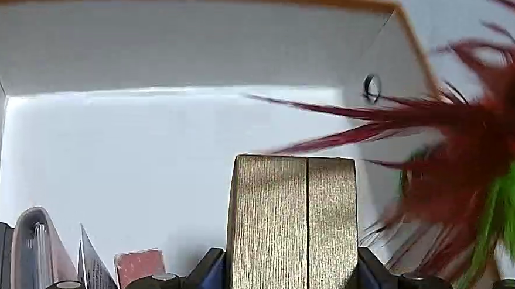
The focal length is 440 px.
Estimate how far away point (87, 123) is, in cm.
29.8
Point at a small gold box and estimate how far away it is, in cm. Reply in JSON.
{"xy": [294, 208], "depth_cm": 13.7}
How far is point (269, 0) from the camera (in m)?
0.255
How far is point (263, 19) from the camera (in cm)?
27.0
